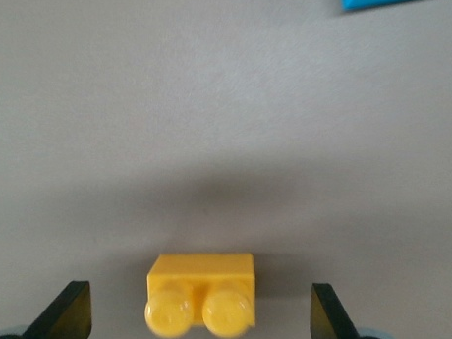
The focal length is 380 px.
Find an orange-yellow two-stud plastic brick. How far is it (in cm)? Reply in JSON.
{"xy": [196, 289], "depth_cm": 21.4}
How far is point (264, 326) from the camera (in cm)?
25.6
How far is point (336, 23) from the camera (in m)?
0.244
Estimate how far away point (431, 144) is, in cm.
24.8
